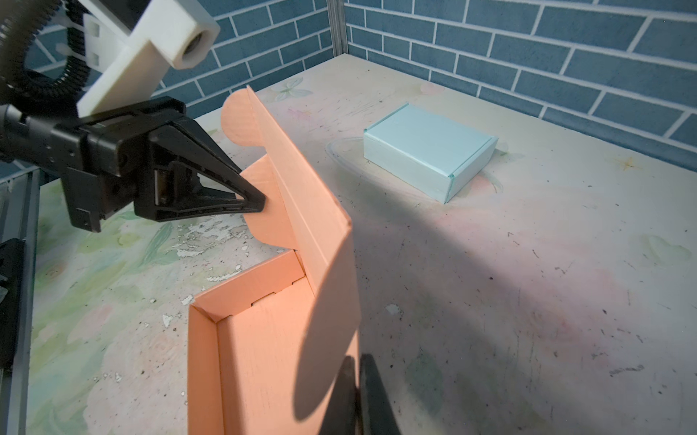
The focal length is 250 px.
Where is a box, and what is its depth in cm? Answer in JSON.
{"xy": [417, 144], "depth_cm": 33.3}
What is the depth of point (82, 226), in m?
0.155
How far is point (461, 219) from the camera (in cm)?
30.4
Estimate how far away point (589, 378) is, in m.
0.197
